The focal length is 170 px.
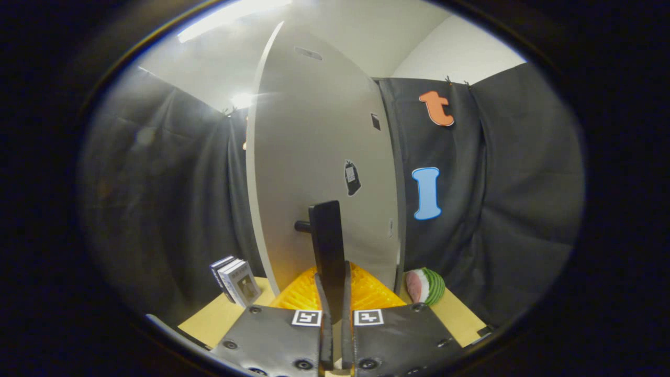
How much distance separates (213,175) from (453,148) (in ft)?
4.01

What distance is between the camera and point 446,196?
2.293 feet

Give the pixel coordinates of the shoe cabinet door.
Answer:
[319, 152]

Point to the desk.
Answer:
[219,319]

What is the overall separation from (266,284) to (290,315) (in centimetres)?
93.2

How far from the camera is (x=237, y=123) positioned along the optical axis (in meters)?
0.78

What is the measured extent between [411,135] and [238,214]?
3.120ft

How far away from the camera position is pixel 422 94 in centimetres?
64.5

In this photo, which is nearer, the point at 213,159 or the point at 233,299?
the point at 233,299

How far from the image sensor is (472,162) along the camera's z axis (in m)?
0.64

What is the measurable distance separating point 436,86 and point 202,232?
1.51 meters

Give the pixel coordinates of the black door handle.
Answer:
[326, 252]

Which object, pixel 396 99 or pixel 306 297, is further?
pixel 396 99

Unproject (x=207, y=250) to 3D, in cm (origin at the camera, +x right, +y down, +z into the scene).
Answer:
(-68.8, 32.5, 64.8)

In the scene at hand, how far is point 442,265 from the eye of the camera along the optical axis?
75.1 cm

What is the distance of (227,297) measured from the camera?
523mm

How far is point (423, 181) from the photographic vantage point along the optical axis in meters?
0.71

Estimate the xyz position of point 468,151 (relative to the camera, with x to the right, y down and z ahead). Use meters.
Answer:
(0.633, -0.246, 0.641)

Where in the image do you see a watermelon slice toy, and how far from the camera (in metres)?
(426, 286), 0.379 metres

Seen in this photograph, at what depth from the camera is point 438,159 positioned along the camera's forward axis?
684 millimetres

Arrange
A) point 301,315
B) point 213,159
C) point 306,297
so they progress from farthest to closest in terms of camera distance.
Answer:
point 213,159 → point 306,297 → point 301,315
